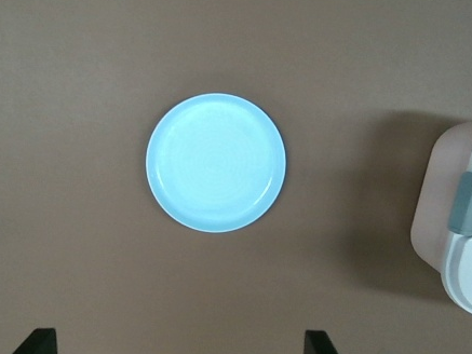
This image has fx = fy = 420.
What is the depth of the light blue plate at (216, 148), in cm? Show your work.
True size ≈ 18.7 cm
Opposite edges: (146, 162), (285, 162)
Apparent size = 285 - 146 = 139 px
Depth = focal length * true size / apparent size = 420 * 18.7 / 139 = 56.5 cm
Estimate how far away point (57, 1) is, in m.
0.544
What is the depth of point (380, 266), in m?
0.601
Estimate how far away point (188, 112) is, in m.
0.559
